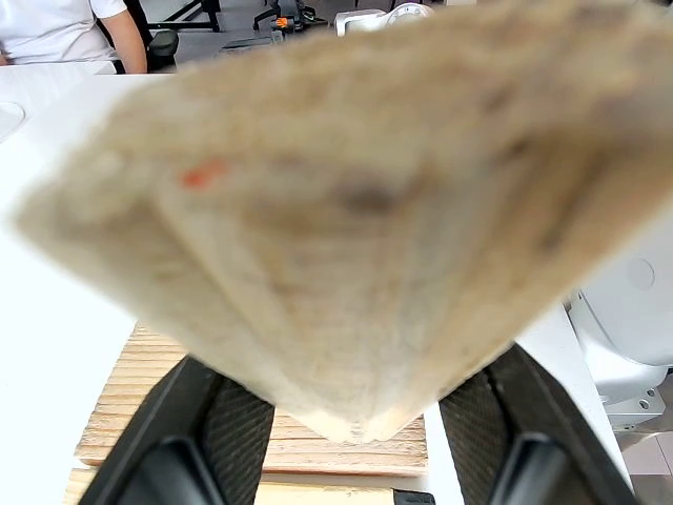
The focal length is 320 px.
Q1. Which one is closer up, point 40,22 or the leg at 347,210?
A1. the leg at 347,210

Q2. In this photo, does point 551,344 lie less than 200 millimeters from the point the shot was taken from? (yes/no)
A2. no

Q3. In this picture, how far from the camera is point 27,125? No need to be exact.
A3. 539 millimeters

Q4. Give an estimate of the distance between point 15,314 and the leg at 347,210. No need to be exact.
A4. 416 millimeters

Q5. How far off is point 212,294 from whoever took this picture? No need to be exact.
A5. 50 millimeters

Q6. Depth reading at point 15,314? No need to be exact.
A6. 305 millimeters

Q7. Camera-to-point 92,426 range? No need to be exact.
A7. 218 millimeters

